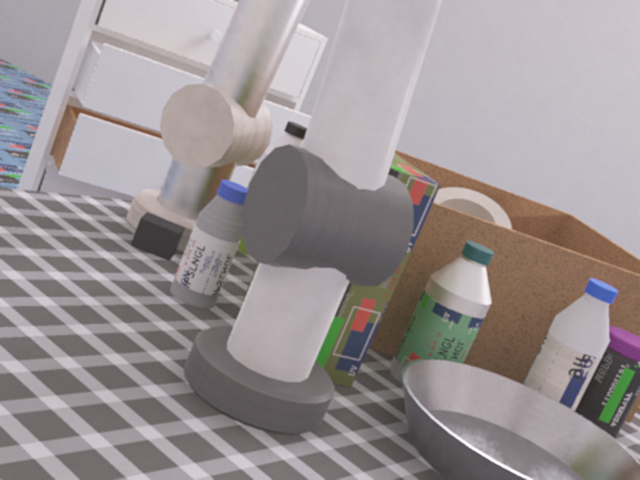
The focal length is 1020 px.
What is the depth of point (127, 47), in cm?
263.8
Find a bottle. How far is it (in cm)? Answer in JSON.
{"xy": [573, 346], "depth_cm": 100.7}
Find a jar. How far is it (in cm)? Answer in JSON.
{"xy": [613, 383], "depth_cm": 106.4}
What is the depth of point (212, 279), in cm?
98.5
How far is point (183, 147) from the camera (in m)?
1.11
